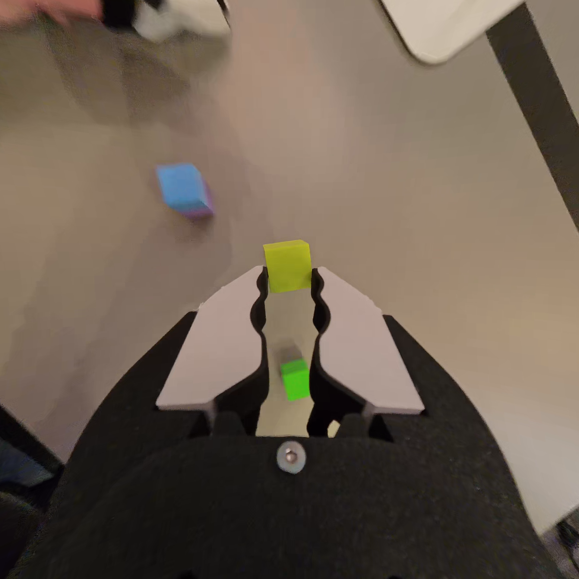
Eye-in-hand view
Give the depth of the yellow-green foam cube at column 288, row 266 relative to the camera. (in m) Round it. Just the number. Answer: 0.14
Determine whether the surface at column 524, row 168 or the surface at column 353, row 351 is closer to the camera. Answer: surface at column 353, row 351
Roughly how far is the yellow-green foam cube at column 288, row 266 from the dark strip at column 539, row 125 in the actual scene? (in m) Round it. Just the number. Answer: 0.31
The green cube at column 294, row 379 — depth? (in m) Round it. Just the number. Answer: 0.23
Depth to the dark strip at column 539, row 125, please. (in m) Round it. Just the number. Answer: 0.24
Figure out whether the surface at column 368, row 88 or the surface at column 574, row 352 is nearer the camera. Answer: surface at column 368, row 88
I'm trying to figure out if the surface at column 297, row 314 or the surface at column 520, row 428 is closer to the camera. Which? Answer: surface at column 297, row 314
